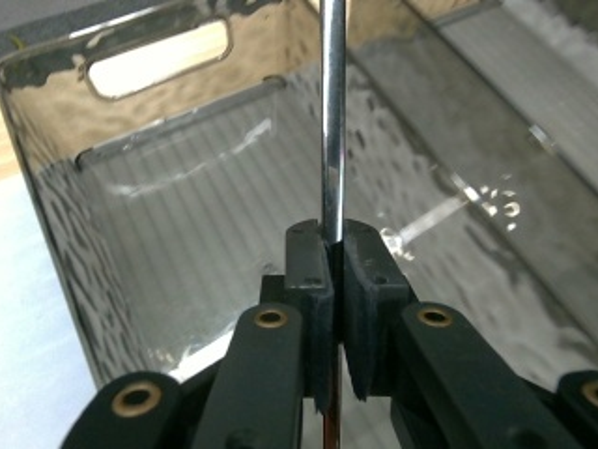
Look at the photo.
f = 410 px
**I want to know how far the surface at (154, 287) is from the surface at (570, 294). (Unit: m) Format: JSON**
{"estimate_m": 0.211}

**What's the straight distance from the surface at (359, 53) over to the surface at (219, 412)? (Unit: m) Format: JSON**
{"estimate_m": 0.271}

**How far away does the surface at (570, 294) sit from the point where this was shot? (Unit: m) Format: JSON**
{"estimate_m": 0.198}

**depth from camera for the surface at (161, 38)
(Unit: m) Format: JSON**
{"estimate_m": 0.220}

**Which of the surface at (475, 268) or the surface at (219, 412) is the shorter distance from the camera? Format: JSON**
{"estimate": "surface at (219, 412)"}

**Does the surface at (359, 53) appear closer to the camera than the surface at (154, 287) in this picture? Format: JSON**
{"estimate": false}

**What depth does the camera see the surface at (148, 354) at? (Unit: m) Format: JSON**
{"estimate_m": 0.200}

